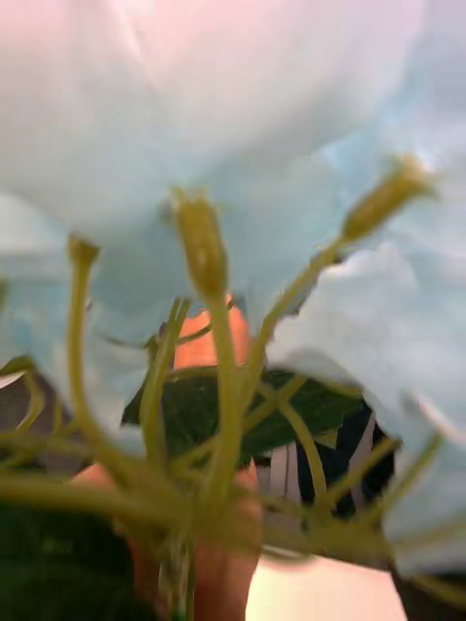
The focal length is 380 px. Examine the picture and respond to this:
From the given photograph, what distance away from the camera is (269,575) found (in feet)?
1.341

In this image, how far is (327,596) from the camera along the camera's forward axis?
388 mm

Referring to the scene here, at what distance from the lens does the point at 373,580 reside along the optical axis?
1.300 ft

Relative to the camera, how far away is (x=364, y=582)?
39.5cm
